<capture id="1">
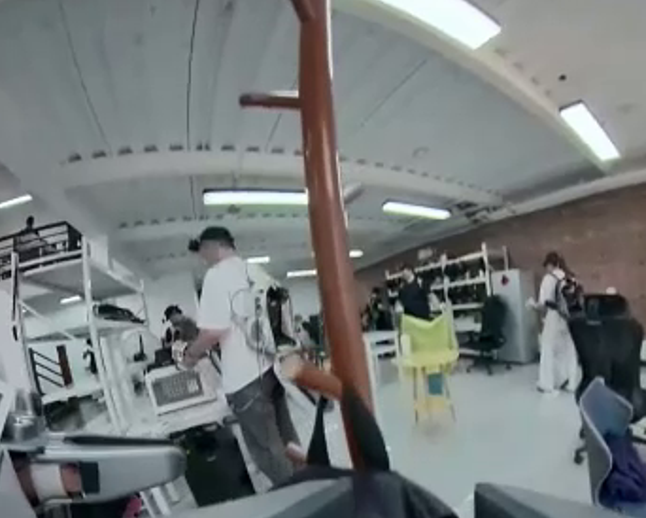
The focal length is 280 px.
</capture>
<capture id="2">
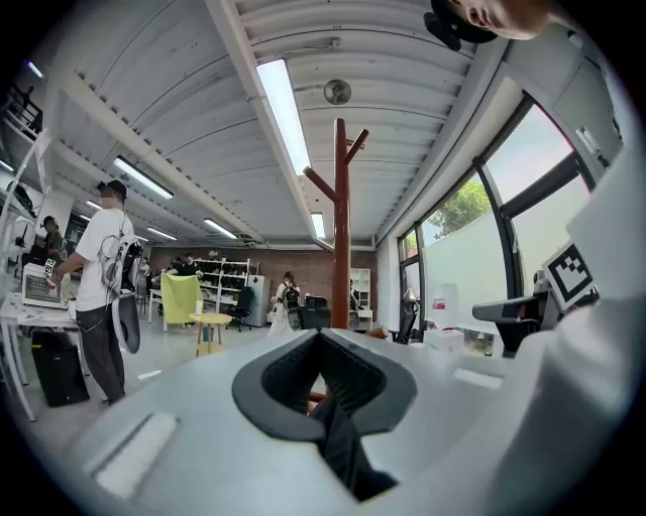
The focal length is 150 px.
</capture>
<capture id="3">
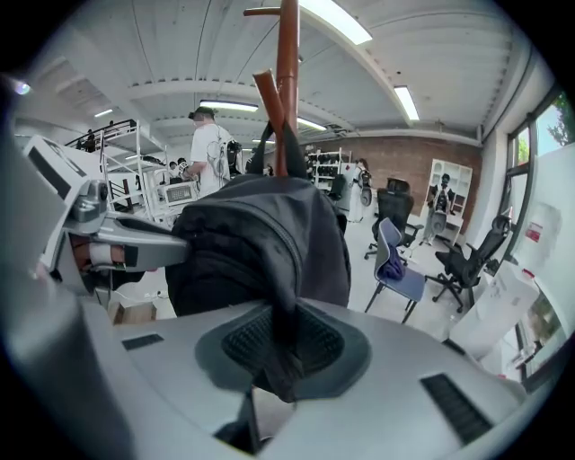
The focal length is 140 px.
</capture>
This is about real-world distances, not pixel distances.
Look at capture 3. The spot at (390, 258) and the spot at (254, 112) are 4.44 m apart.
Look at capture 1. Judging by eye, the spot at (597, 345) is 1.08 m from the camera.
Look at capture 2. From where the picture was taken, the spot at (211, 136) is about 1.37 m away.
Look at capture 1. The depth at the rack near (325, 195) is 0.25 m.
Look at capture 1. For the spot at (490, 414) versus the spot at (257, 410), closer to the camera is the spot at (257, 410).
